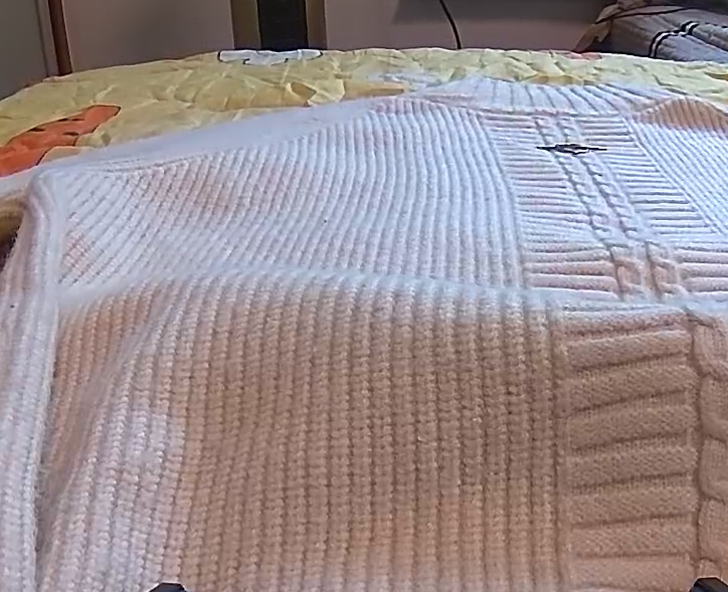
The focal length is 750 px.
Which has the lower depth value, the surface at (249, 386) or the surface at (546, 539)?
Answer: the surface at (546, 539)
Which is closest to the camera between the surface at (279, 585) and the surface at (157, 144)?
Answer: the surface at (279, 585)
From where the camera sits, does the surface at (224, 6) lie nearer than the surface at (459, 483)?
Answer: no
What distance separates the surface at (726, 308) from the camera? Round it.
Answer: about 17 centimeters
